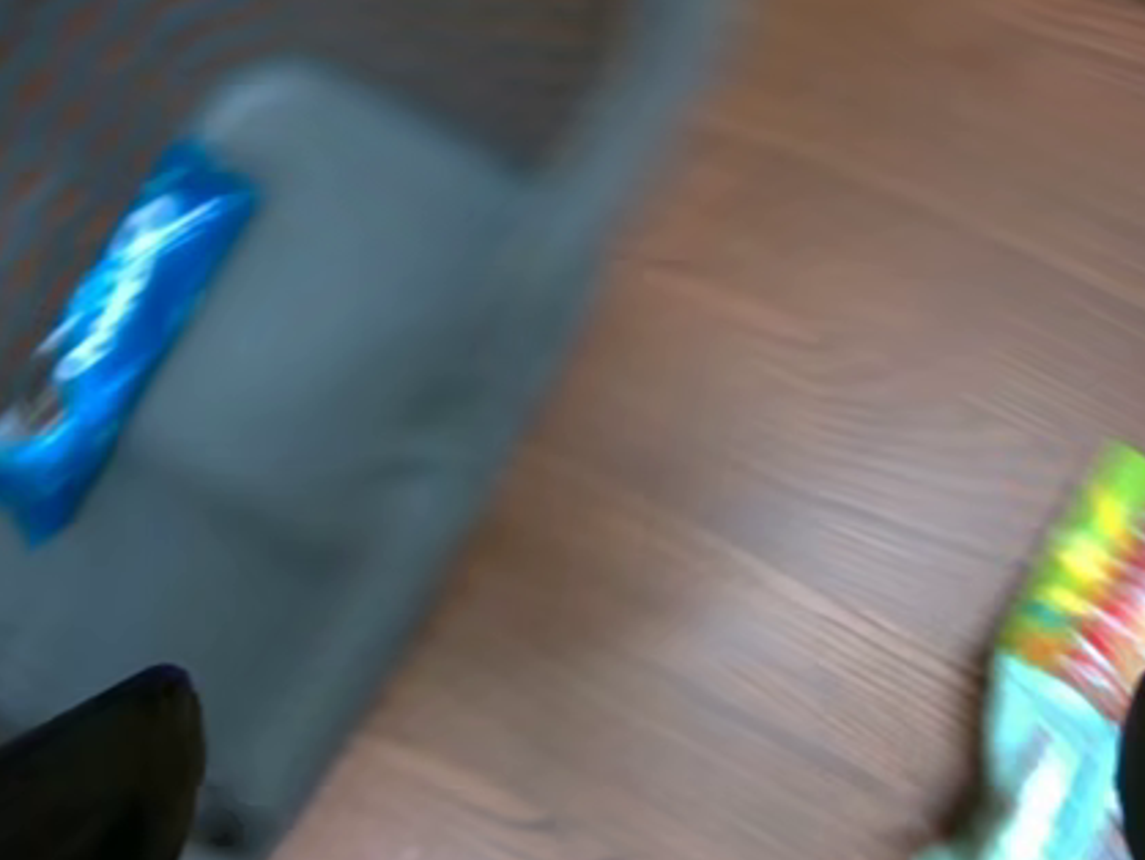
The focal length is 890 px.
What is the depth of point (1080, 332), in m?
0.477
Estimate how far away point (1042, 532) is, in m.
0.462
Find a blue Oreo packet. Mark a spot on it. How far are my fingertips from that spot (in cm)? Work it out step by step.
Where the fingertips would meet: at (639, 720), depth ≈ 9.5 cm
Blue Oreo packet: at (36, 461), depth ≈ 40.6 cm
Forward = object depth − fingertip depth = 40.6 − 9.5 = 31.1 cm
Right of the fingertips ≈ -28.0 cm
Down from the fingertips ≈ -0.8 cm
Straight-line distance = √(forward² + right² + down²) = √(31.1² + (-28.0)² + (-0.8)²) = 41.9 cm
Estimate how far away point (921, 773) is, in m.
0.447
